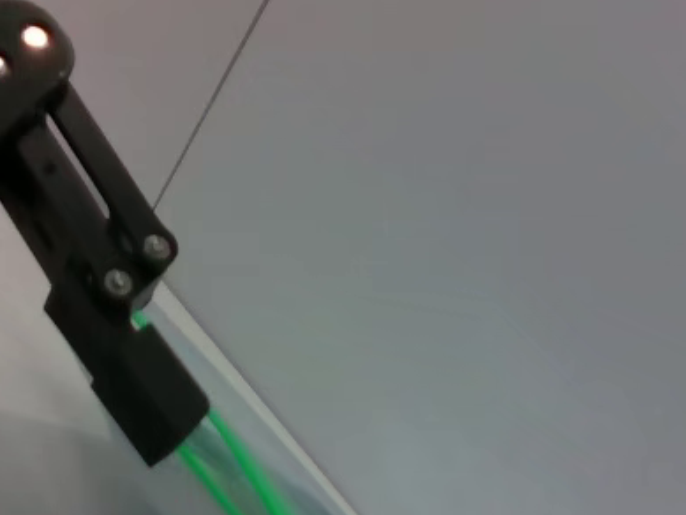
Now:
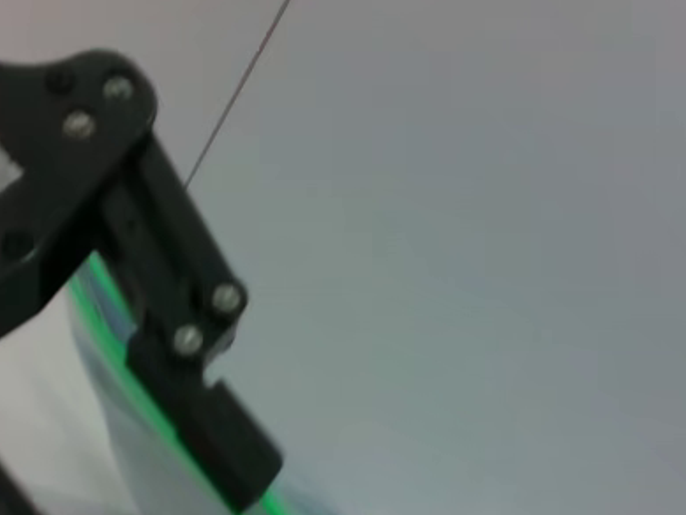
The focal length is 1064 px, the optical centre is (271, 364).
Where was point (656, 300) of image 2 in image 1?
[668, 240]
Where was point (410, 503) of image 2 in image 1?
[414, 454]
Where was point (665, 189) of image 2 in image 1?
[678, 127]
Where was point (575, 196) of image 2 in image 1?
[586, 137]
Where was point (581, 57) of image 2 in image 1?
out of view
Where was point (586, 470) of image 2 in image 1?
[595, 415]
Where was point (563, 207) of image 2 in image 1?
[573, 148]
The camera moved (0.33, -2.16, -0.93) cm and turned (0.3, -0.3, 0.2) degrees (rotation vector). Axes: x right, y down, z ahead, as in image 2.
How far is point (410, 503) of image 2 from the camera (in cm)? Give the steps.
Same point in image 1: (414, 454)
Lens distortion: small
Without the rotation = (414, 454) rotated by (-0.3, 0.3, -0.2) degrees = (420, 459)
Parallax in y = 459 - 503 = -44 px
Pixels from centre = 459 - 364 = 95 px
Depth = (focal length * move down - pixels from centre * move ahead) / parallax = (1064 * (-2.16) - 95 * (-0.93)) / (-44) = (-2298.24 - (-88.35)) / (-44) = -2209.89 / (-44) = 50.2 cm
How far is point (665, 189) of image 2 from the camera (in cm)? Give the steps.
Same point in image 1: (678, 127)
Lens distortion: small
Without the rotation = (678, 127) rotated by (-0.3, 0.3, -0.2) degrees = (683, 131)
Parallax in y = 131 - 189 = -58 px
Pixels from centre = 131 - 364 = -233 px
Depth = (focal length * move down - pixels from centre * move ahead) / parallax = (1064 * (-2.16) - (-233) * (-0.93)) / (-58) = (-2298.24 - 216.69) / (-58) = -2514.93 / (-58) = 43.4 cm
